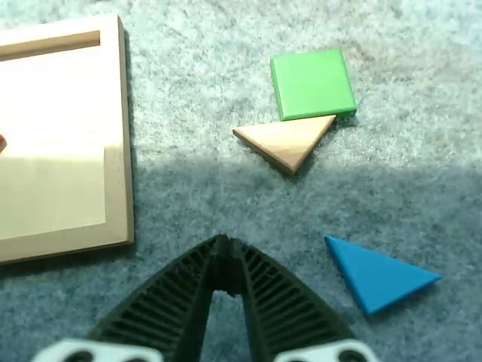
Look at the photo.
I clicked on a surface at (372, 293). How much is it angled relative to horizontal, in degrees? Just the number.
2
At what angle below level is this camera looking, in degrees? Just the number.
73
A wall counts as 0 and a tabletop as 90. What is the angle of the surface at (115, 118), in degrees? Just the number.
86
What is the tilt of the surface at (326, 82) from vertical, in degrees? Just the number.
90
